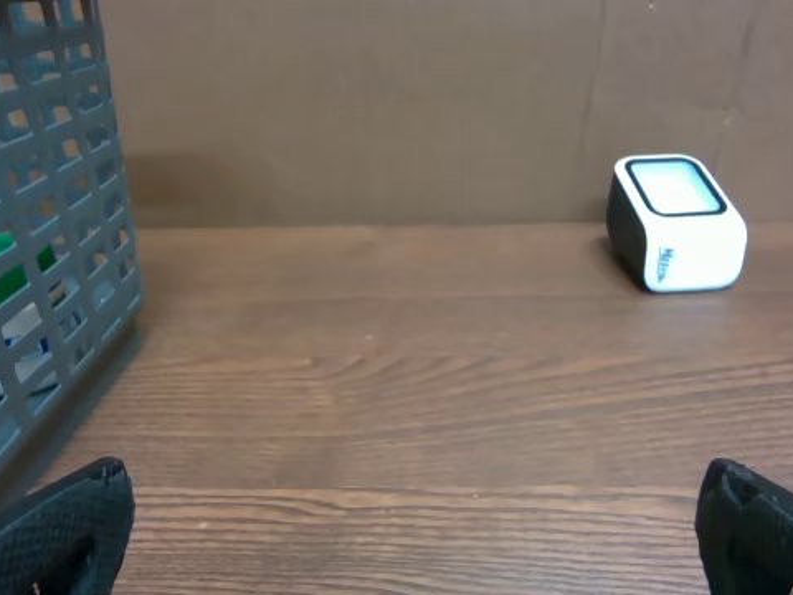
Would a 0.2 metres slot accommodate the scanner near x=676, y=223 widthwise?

Yes

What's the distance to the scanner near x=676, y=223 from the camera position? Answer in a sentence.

The z-distance from the camera to the scanner near x=676, y=223 is 0.447 metres.

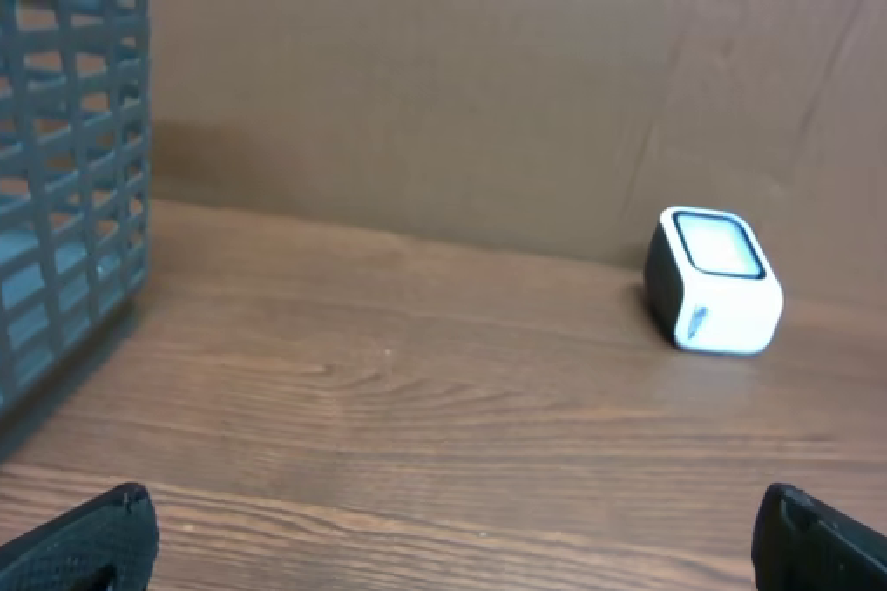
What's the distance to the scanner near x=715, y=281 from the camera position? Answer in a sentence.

The z-distance from the camera to the scanner near x=715, y=281 is 0.466 metres.

